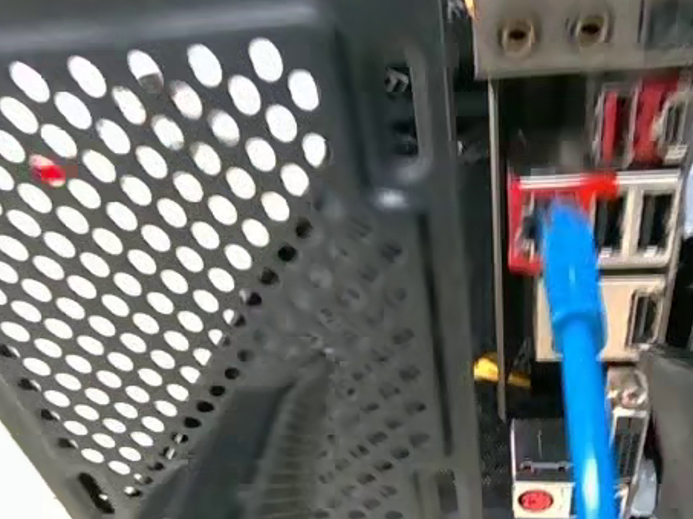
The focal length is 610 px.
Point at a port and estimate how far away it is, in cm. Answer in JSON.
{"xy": [655, 205], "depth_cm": 11.9}
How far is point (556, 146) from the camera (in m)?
0.115
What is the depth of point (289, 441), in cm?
7.8
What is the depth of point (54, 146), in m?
0.111
